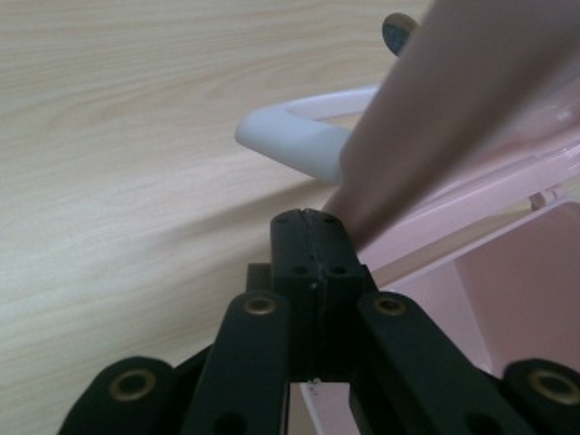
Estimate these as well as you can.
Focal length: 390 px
**Question:** Is the camera closer to pixel column 280, row 174 than to pixel column 338, row 368?
**Answer:** no

**Question:** How far is pixel column 270, row 19 from me, looking through this camera? Roughly is fine.
**Answer:** 34 cm

**Question:** Who's closer to the camera, pixel column 162, row 225 or pixel column 283, row 294?
**Answer:** pixel column 283, row 294

**Question:** Judge whether pixel column 180, row 149 lies more than 20 cm away from the camera.
**Answer:** yes

**Question:** I want to know how far pixel column 241, row 321 is from the camera. Roughly is fine.
**Answer:** 7 cm

